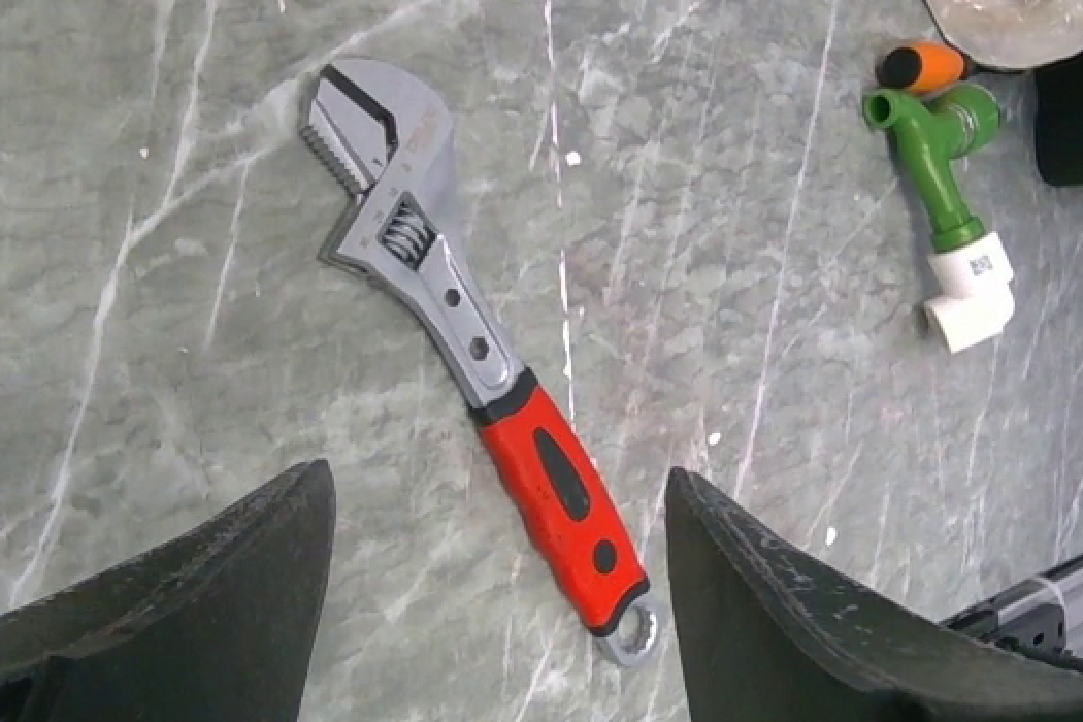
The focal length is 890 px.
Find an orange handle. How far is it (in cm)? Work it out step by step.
Pixel: (545, 467)
Endpoints: (525, 523), (602, 484)
Size in pixels = √((602 − 525)² + (523 − 484)²) = 86 px
Physical size ≈ 3.4 cm
Distance = focal length × physical size / size in pixels = 890 × 3.4 / 86 = 35.2 cm
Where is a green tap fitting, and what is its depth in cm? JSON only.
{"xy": [939, 133], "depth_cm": 48.6}
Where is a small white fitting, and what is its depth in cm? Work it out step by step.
Pixel: (970, 312)
Endpoints: (953, 251), (990, 337)
Size in pixels = √((990 − 953)² + (337 − 251)²) = 94 px
Physical size ≈ 5.3 cm
Distance = focal length × physical size / size in pixels = 890 × 5.3 / 94 = 50.2 cm
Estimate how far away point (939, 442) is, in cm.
53.7
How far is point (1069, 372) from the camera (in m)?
0.66
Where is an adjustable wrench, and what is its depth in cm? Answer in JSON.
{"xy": [374, 128], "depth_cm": 28.6}
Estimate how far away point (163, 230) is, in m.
0.26
